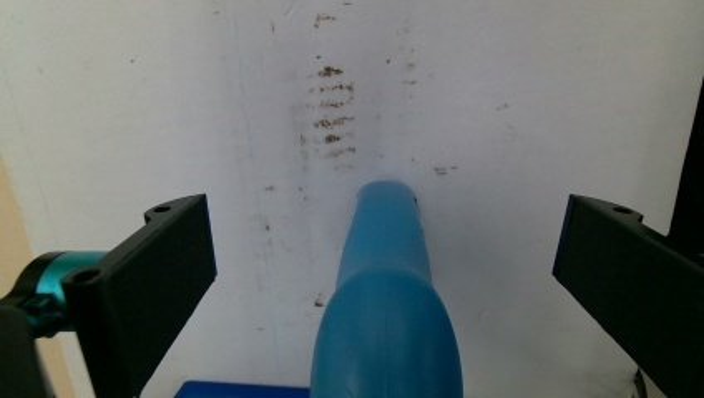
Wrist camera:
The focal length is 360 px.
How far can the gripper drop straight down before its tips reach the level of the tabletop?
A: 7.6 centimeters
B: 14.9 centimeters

B

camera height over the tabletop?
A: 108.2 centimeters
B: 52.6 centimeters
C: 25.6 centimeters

C

